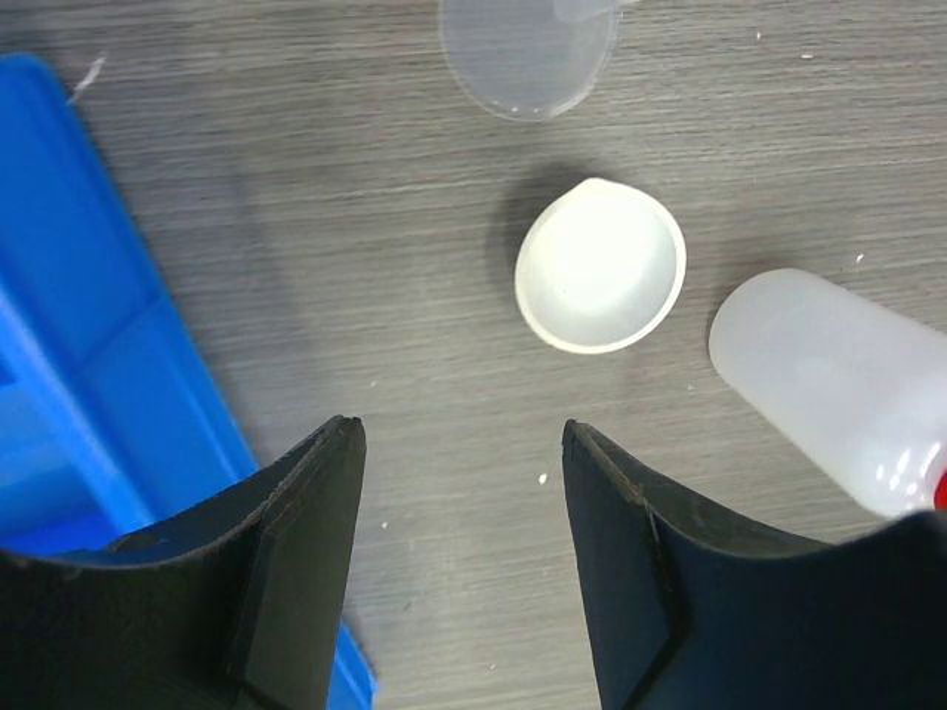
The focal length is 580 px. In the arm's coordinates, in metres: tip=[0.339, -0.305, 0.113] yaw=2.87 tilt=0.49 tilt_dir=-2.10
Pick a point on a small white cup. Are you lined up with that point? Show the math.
Small white cup: pixel (602, 258)
Going straight down, the gripper lands at: (431, 307)
Offset right in the image ≈ 0.065 m
Offset up in the image ≈ 0.023 m
Image right, in the arm's axes = (cos(yaw), sin(yaw)) = (cos(2.87), sin(2.87)) = (-0.963, 0.268)
Image up, in the arm's axes = (-sin(yaw), cos(yaw)) = (-0.268, -0.963)
Move = offset right · image right + offset up · image up = 0.065 · (-0.963, 0.268) + 0.023 · (-0.268, -0.963) = (-0.069, -0.005) m
Target = tip + move = (0.339, -0.305) + (-0.069, -0.005) = (0.270, -0.310) m
Distance to move = √((-0.069)² + (-0.005)²) = 0.069 m
Lined up (within 0.02 m)? 0.069 ≥ 0.02, so no
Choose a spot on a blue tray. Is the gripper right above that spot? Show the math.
Blue tray: pixel (120, 435)
Going straight down, the gripper lands at: (431, 307)
Offset right in the image ≈ -0.097 m
Offset up in the image ≈ -0.011 m
Image right, in the arm's axes = (cos(yaw), sin(yaw)) = (cos(2.87), sin(2.87)) = (-0.963, 0.268)
Image up, in the arm's axes = (-sin(yaw), cos(yaw)) = (-0.268, -0.963)
Move = offset right · image right + offset up · image up = -0.097 · (-0.963, 0.268) + (-0.011) · (-0.268, -0.963) = (0.096, -0.015) m
Target = tip + move = (0.339, -0.305) + (0.096, -0.015) = (0.435, -0.320) m
Distance to move = √(0.096² + (-0.015)²) = 0.097 m
Lined up (within 0.02 m)? 0.097 ≥ 0.02, so no
